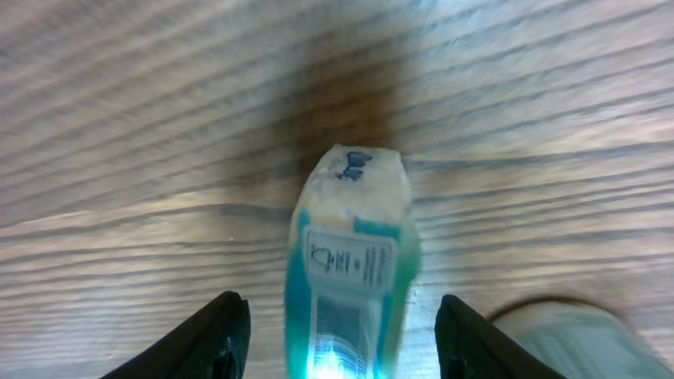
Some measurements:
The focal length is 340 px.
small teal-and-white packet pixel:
(353, 267)
